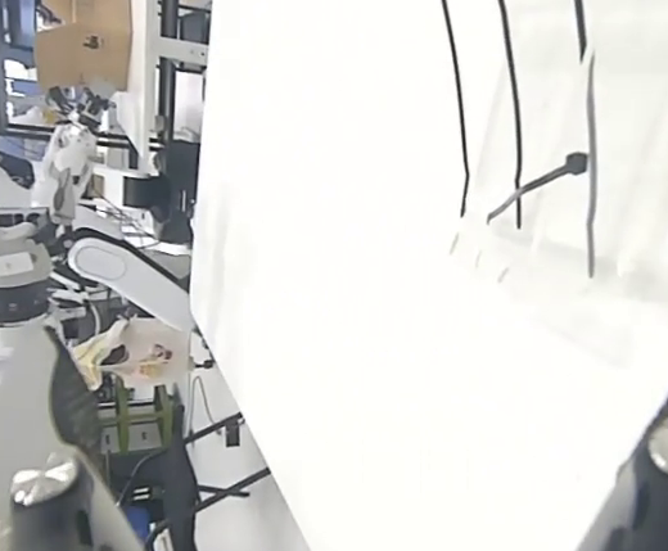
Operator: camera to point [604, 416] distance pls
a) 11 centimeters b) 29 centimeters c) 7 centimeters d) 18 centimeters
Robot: d
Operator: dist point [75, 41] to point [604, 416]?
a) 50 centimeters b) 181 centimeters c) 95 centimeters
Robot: b
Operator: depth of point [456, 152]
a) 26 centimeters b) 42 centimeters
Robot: a
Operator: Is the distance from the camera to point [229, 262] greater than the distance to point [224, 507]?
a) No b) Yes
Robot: a
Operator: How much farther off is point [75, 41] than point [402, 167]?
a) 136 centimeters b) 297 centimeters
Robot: a
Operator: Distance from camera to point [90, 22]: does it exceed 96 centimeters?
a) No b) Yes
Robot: b
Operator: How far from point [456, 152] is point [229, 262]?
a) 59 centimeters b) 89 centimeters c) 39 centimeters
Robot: c
